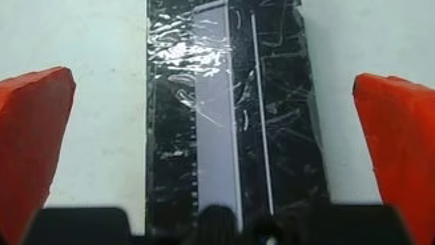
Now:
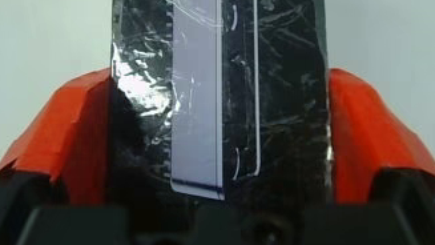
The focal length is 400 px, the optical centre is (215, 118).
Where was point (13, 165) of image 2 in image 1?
on the gripper
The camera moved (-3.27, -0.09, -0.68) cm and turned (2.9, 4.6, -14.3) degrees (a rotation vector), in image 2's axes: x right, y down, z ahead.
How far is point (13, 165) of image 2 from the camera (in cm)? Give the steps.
Same point in image 1: it moves with the camera, so can't triangulate
Depth ≈ 8.1 cm
